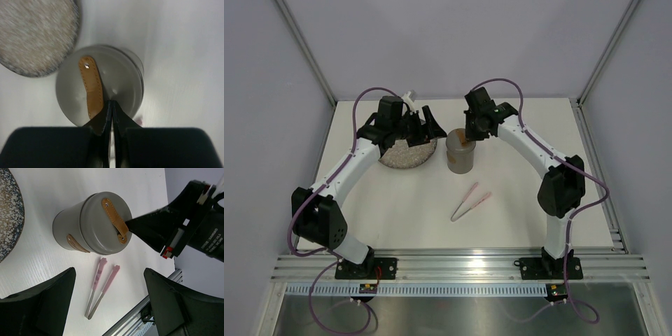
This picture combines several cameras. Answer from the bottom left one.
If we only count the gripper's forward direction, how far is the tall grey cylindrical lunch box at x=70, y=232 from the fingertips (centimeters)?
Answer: Roughly 10.3 centimeters.
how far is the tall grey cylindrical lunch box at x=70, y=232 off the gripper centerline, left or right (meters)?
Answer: It's 0.074 meters left.
